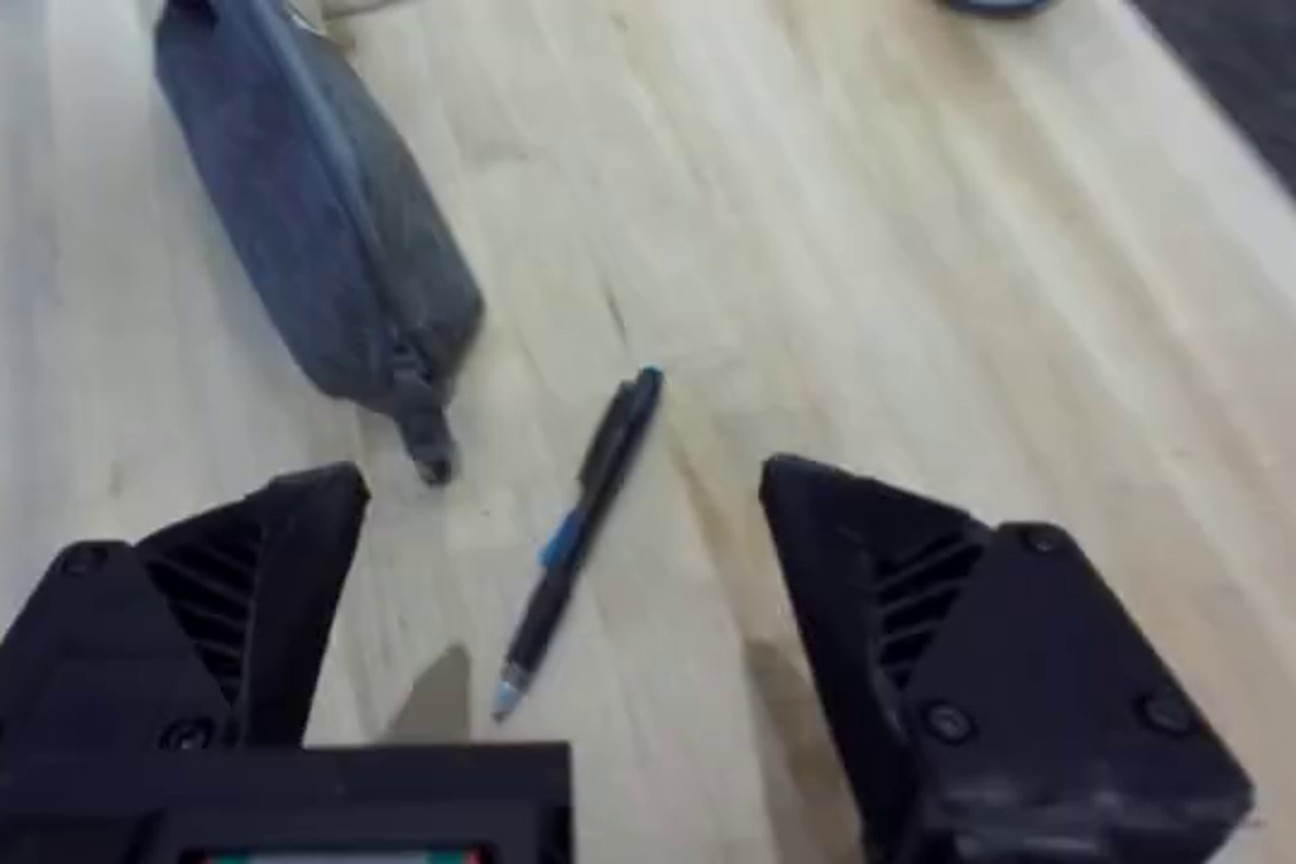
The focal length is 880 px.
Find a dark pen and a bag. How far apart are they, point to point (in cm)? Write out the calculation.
Dark pen: pixel (586, 534), depth ≈ 32.6 cm
Bag: pixel (320, 217), depth ≈ 31.1 cm
Difference in the image plane ≈ 14.8 cm
Depth difference = 32.6 - 31.1 = 1.5 cm
Distance = √(difference in the image plane² + depth difference²) = √(14.8² + 1.5²) = 14.9 cm
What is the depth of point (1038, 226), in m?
0.394
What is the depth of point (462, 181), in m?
0.405
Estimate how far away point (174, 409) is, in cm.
35.5
